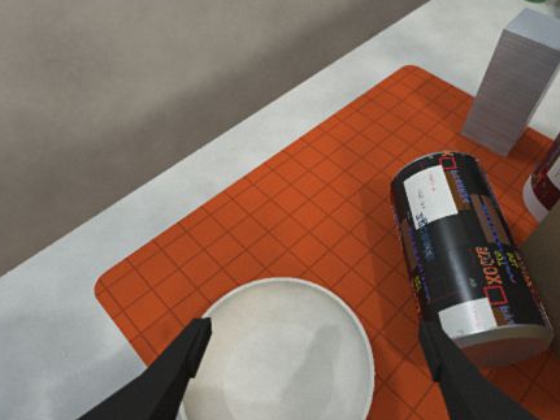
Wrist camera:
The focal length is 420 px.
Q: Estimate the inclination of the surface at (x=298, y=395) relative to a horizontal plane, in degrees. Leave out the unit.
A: 0
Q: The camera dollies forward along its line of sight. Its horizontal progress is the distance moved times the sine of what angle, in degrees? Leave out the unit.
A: 35
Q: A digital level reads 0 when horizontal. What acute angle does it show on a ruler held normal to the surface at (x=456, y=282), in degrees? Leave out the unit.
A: 56
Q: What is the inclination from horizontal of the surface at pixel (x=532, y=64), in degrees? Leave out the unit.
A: 90
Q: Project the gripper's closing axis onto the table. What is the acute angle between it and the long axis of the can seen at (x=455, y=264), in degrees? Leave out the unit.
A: 84
